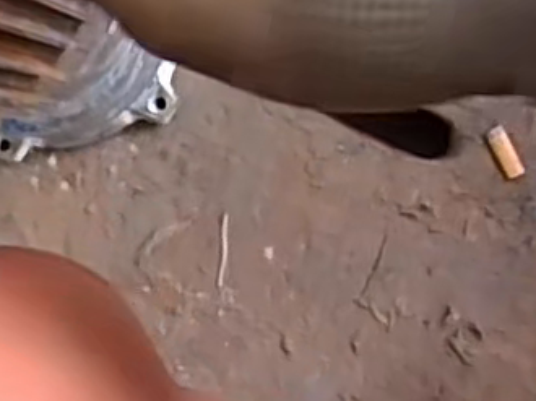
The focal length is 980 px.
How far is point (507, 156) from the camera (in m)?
0.598
